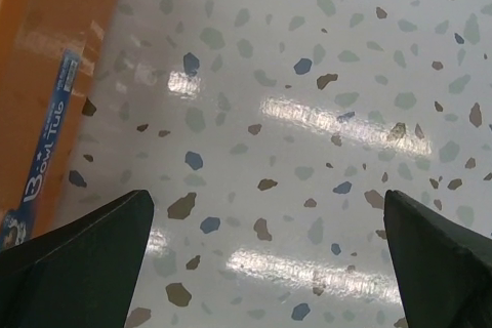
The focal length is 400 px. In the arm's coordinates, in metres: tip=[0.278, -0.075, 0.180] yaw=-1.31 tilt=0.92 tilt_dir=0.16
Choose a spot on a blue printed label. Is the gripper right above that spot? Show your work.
Blue printed label: at (16, 228)
Where the gripper would land: (248, 179)
Error right in the image ≈ -0.125 m
Error up in the image ≈ -0.022 m
Image right, in the arm's axes = (cos(yaw), sin(yaw)) = (cos(-1.31), sin(-1.31)) = (0.258, -0.966)
Image up, in the arm's axes = (-sin(yaw), cos(yaw)) = (0.966, 0.258)
Move = error right × image right + error up × image up = -0.125 × (0.258, -0.966) + (-0.022) × (0.966, 0.258) = (-0.054, 0.115) m
New position = tip + move = (0.278, -0.075) + (-0.054, 0.115) = (0.224, 0.040) m
Distance to move = √((-0.054)² + 0.115²) = 0.127 m
Lined up (within 0.02 m)? 0.127 ≥ 0.02, so no
